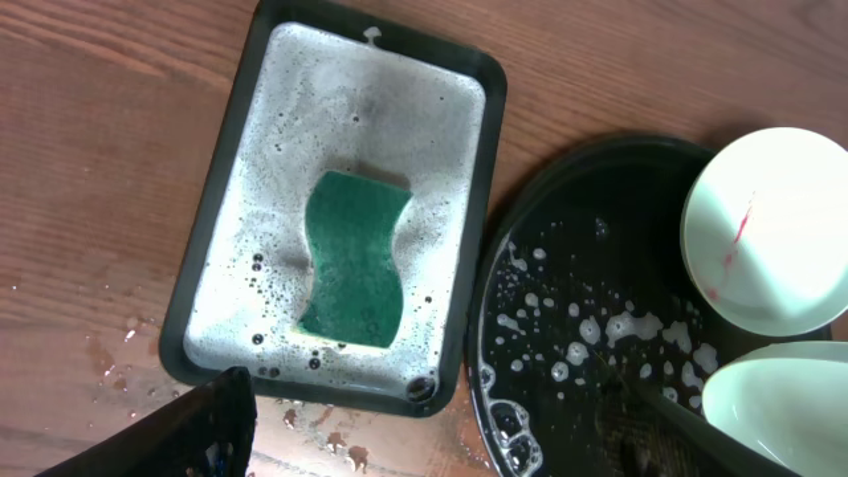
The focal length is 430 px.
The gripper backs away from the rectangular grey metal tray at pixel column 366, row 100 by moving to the right.
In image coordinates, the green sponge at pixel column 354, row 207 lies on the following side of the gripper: left.
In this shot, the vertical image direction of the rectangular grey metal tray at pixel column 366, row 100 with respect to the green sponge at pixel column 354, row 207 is up.
